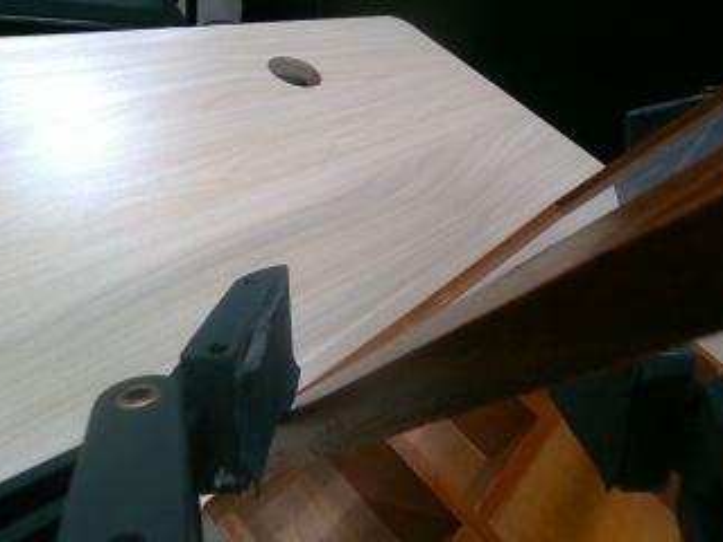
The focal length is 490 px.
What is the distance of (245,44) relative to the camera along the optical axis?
449mm

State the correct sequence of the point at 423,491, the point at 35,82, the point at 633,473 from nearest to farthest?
the point at 633,473 → the point at 423,491 → the point at 35,82

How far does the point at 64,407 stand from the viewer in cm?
20.3

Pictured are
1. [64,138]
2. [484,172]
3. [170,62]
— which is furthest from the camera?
[484,172]

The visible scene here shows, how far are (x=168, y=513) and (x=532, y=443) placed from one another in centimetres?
18.0

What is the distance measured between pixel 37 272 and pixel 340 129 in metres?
0.248

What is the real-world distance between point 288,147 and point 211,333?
30.6 cm

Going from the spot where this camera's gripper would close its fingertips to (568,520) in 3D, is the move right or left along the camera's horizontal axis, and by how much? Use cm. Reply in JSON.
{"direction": "right", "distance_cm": 9.0}

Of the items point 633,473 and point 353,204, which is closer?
point 633,473

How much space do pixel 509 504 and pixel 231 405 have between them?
20.3 cm

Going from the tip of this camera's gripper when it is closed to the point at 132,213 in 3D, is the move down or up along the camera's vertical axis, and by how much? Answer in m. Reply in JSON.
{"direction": "up", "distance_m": 0.040}

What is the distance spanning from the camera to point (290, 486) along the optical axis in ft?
0.680

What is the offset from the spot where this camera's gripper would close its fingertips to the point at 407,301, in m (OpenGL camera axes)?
(0.018, -0.011, -0.191)

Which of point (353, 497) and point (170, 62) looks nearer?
point (353, 497)

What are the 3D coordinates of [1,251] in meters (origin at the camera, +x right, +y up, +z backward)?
(-0.175, 0.009, -0.239)

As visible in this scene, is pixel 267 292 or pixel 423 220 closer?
pixel 267 292

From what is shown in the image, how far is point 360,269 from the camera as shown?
30.9 centimetres

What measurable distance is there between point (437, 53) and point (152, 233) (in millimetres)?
446

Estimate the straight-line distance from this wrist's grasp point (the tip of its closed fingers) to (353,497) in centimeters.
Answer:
13.5

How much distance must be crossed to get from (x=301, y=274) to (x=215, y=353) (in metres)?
0.217

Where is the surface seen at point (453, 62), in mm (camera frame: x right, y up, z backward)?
(111, 252, -588)

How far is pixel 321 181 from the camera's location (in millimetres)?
354

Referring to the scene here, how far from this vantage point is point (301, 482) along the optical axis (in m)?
0.210

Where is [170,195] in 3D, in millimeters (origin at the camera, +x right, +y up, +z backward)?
(-115, 46, -298)

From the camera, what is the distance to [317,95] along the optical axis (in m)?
0.431

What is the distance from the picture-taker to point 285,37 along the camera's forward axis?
0.483 meters

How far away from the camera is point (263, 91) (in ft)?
1.336
